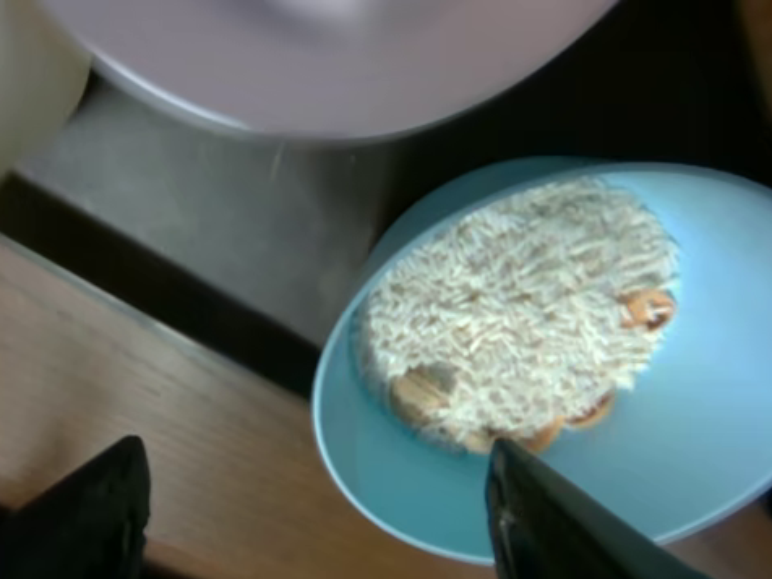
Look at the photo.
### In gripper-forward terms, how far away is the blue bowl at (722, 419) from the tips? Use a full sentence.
Along where the gripper points, the separation between its tips and the blue bowl is 3.9 cm.

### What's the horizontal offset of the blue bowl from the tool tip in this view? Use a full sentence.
The sideways correction needed to align the end effector with the blue bowl is 10.7 cm to the right.

